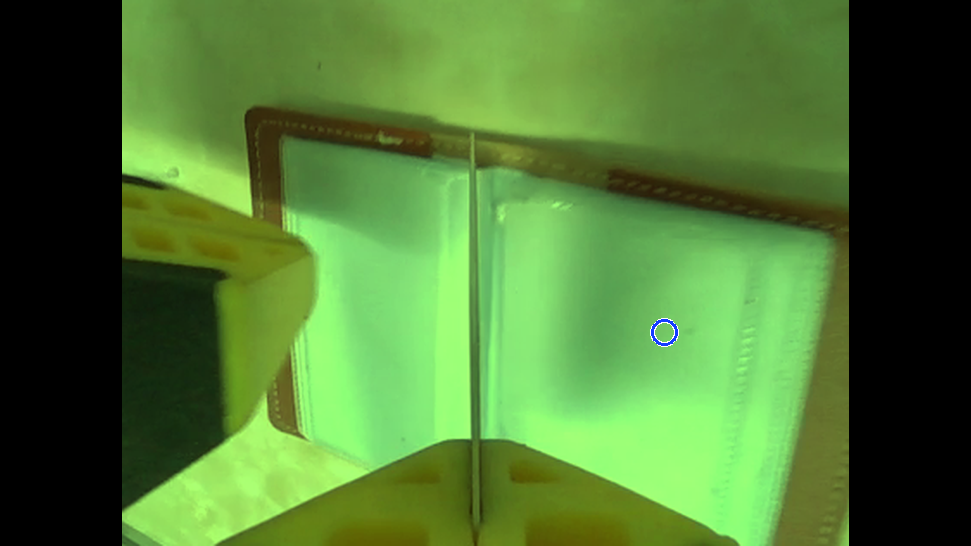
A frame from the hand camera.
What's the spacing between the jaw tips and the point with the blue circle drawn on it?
Approximately 6.2 cm.

